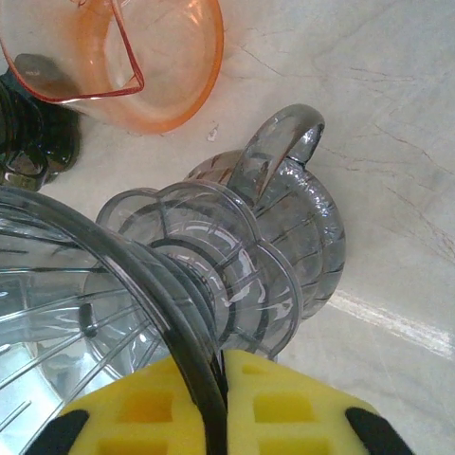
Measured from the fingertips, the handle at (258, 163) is 8 centimeters away.
